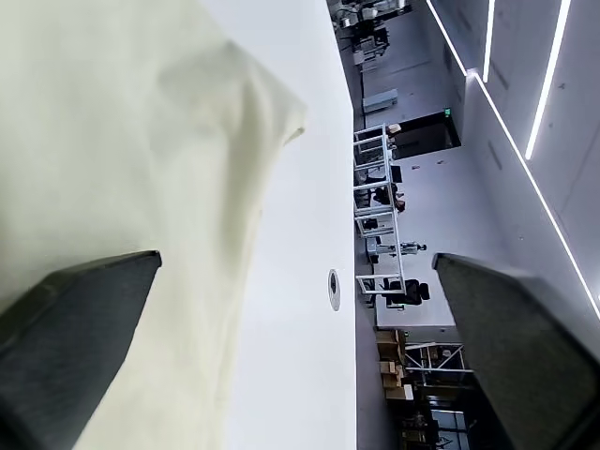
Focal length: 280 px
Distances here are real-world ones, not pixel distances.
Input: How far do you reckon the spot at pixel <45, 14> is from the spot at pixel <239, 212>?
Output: 4.2 inches or so.
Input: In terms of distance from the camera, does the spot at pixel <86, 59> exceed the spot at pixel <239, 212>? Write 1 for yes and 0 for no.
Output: 0
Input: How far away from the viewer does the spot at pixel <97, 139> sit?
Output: Around 4.0 inches.
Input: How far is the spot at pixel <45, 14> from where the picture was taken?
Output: About 3.5 inches.
